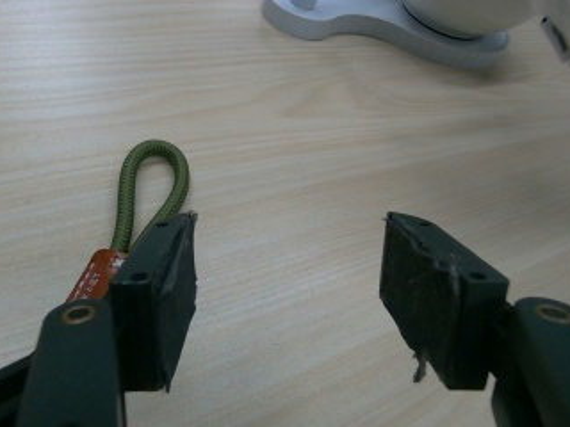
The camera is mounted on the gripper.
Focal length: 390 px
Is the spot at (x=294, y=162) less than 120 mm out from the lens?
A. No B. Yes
A.
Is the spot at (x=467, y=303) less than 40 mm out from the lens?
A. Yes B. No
B.
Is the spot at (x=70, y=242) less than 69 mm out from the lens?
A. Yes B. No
B.
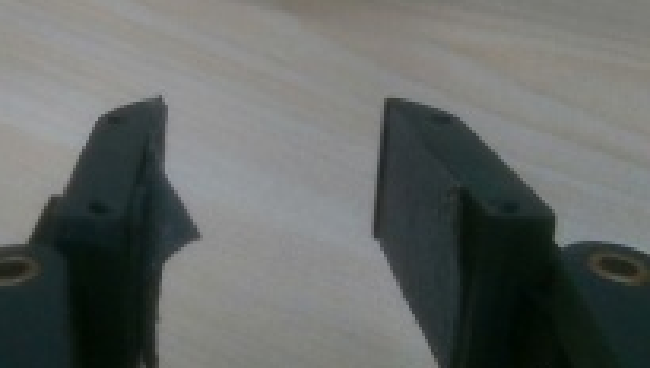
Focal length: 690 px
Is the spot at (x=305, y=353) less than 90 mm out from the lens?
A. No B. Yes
A.
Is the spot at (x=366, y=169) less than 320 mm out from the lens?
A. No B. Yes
B.
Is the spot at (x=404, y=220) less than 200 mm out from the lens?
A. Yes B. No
A.
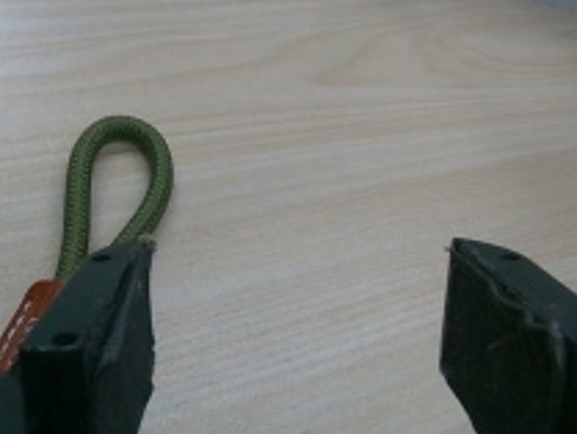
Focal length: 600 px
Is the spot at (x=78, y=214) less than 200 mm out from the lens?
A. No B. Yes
B.
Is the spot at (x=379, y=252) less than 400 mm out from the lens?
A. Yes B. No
A.
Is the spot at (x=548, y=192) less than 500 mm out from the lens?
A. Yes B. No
A.
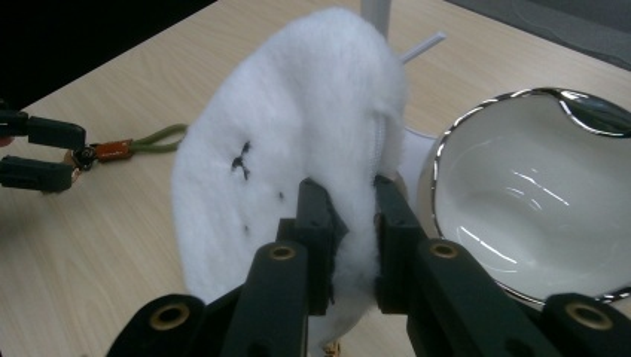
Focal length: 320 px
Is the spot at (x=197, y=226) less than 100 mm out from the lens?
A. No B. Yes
A.
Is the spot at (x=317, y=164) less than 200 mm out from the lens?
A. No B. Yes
B.
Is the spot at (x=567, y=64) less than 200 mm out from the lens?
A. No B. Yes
A.
